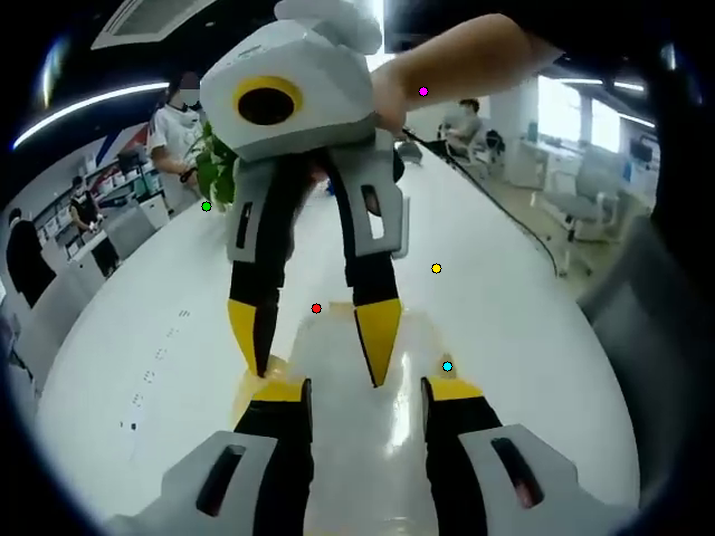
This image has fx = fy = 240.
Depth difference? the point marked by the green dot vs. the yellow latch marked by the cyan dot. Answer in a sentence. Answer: The depth of the point marked by the green dot exceeds that of the yellow latch marked by the cyan dot by 59.9 cm.
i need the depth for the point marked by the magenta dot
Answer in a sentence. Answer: From the look of it, the point marked by the magenta dot is 15.2 cm from the camera.
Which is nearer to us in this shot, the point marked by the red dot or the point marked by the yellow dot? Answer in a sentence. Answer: Of the point marked by the red dot and the point marked by the yellow dot, the one in front from the camera's view is the point marked by the red dot.
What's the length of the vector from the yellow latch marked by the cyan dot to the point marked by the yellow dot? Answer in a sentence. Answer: A string stretched from the yellow latch marked by the cyan dot to the point marked by the yellow dot would measure 16.2 cm.
